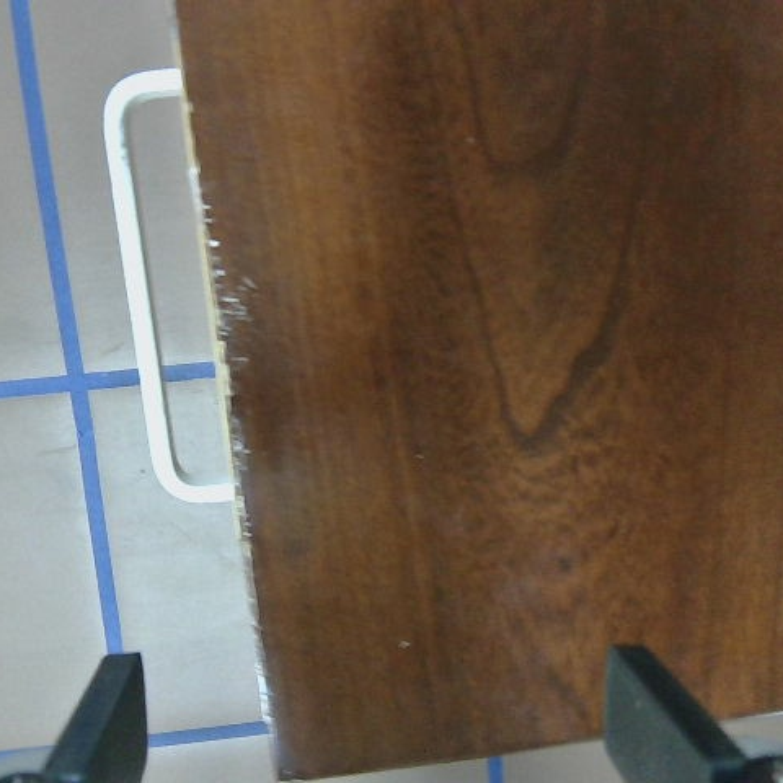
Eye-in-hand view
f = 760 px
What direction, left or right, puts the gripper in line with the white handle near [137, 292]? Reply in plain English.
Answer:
Relative to the gripper, the white handle near [137, 292] is on the left.
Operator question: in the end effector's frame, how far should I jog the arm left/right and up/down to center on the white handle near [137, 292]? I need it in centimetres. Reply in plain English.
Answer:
In the gripper's own frame, pointing the fingers straight at the white handle near [137, 292] calls for a shift of 11.7 cm left and 8.4 cm up.
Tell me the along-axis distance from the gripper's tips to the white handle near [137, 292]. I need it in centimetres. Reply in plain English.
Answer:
The along-axis distance from the fingertips to the white handle near [137, 292] works out to 29.5 cm.
